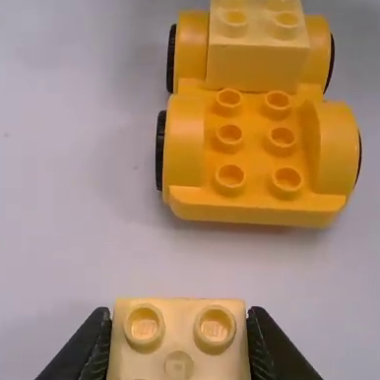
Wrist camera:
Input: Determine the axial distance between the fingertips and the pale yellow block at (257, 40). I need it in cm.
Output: 6.1cm along the approach axis.
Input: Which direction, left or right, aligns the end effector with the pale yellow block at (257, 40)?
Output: Right, as far as I can tell.
